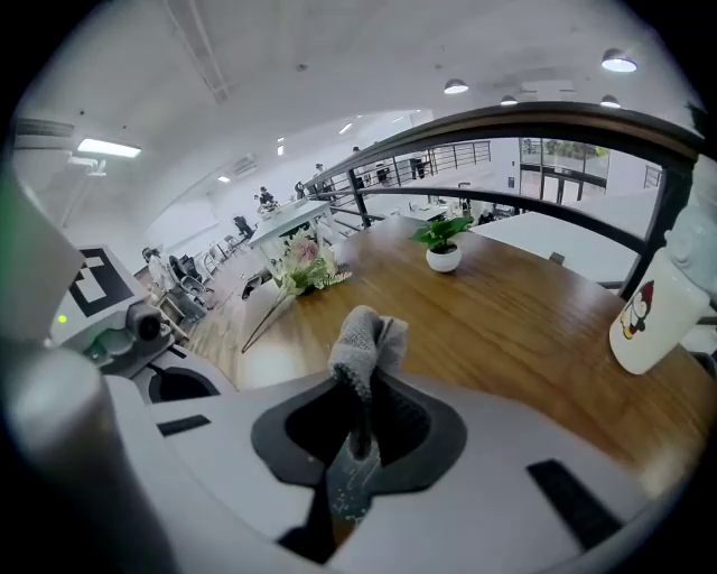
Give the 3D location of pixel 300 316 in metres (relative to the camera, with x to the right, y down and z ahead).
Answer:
(-0.122, 0.065, 0.324)

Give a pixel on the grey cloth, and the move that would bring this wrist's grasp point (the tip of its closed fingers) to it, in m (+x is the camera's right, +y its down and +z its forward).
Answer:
[365,343], offset (0.009, -0.017, -0.006)

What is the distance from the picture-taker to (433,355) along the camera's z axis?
0.19 meters

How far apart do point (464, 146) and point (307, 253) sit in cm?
585.2

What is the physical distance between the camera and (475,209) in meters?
3.60

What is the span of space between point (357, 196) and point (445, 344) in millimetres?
1151

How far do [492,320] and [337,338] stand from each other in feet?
0.73

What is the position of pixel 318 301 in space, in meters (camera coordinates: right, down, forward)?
(-0.090, 0.035, 0.346)

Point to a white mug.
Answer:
(657,318)

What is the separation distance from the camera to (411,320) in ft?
0.78

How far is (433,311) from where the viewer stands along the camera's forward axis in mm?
235

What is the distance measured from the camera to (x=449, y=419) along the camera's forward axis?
0.166ft

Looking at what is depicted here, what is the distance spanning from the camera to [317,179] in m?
1.64

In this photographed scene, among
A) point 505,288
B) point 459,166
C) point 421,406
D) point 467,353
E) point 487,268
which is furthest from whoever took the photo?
point 459,166

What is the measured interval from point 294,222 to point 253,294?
102.5 cm

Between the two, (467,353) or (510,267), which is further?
(510,267)

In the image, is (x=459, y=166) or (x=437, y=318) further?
(x=459, y=166)

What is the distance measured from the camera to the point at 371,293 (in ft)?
1.02

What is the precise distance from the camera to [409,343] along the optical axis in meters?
0.21
